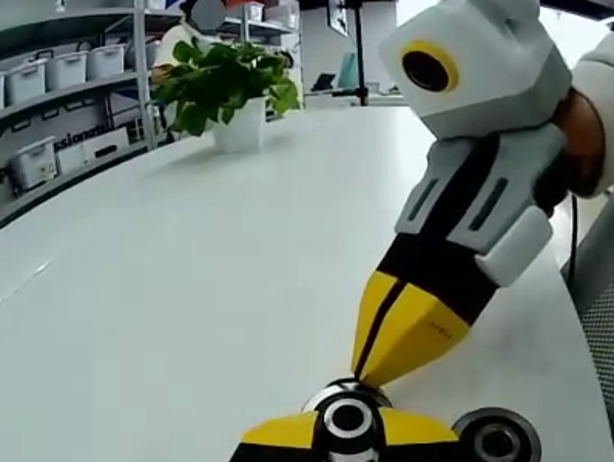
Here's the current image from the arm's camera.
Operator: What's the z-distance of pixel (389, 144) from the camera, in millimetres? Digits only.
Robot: 694
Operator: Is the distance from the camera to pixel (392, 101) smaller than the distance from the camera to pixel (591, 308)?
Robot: nope
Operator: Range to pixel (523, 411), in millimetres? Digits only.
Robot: 115
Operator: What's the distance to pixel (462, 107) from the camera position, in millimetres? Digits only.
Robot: 128
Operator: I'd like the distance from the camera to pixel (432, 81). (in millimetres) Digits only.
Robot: 126
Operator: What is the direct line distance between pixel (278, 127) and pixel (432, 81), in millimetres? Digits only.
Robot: 1114
